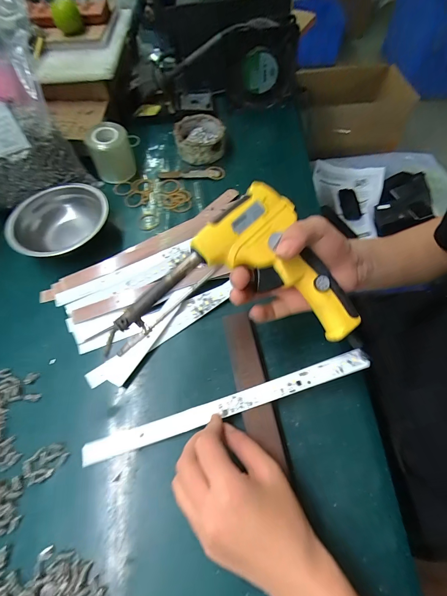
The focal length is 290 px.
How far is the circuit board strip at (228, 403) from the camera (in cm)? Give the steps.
Opposite edges: (82, 456), (367, 357)
True span ≈ 28.9 cm
Apparent span = sqrt((367 - 82)^2 + (456 - 357)^2) = 302 px
Depth = focal length * true span / apparent span = 290 * 28.9 / 302 = 27.8 cm
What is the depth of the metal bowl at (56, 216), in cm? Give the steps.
Opposite edges: (5, 238), (108, 204)
True span ≈ 15.1 cm
Apparent span = sqrt((108 - 5)^2 + (238 - 204)^2) = 108 px
Depth = focal length * true span / apparent span = 290 * 15.1 / 108 = 40.5 cm
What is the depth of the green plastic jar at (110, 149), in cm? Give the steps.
Opposite edges: (101, 123), (122, 183)
True span ≈ 9.9 cm
Apparent span = sqrt((122 - 101)^2 + (183 - 123)^2) = 64 px
Depth = focal length * true span / apparent span = 290 * 9.9 / 64 = 44.9 cm
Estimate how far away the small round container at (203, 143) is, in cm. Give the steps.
Opposite edges: (173, 134), (225, 134)
True span ≈ 8.6 cm
Apparent span = 225 - 173 = 52 px
Depth = focal length * true span / apparent span = 290 * 8.6 / 52 = 48.0 cm
